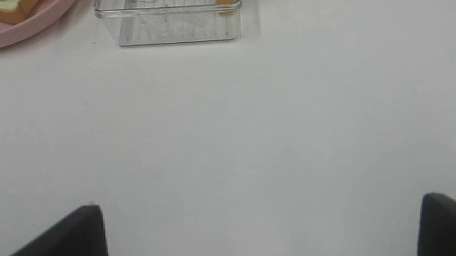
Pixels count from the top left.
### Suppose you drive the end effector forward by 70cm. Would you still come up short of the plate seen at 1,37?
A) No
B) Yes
A) No

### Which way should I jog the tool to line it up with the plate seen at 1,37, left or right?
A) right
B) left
B) left

